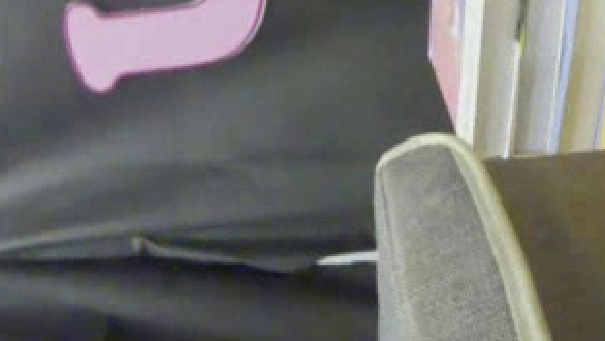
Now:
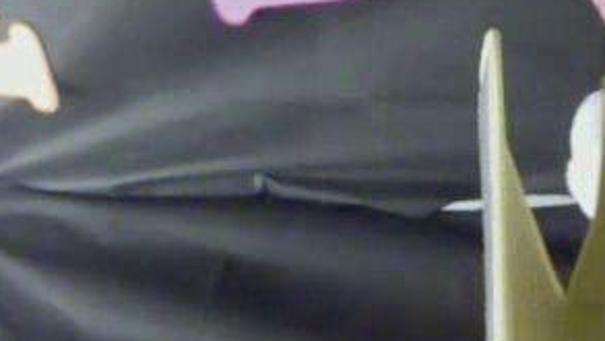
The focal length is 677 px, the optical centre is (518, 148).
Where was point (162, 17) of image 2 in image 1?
[31, 85]
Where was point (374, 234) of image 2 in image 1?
[251, 293]
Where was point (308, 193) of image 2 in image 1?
[184, 253]
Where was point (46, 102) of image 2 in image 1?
out of view
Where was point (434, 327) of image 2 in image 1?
out of view
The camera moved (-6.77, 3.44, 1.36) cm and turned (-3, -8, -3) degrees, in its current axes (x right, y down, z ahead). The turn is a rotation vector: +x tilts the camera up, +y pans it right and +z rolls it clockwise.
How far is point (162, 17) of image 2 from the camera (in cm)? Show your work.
Match in image 1: (31, 85)
Lens distortion: too large to triangulate
Depth ≈ 89.0 cm
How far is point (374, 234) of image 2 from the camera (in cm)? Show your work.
Match in image 1: (251, 293)
Lens distortion: too large to triangulate
Depth ≈ 101.6 cm
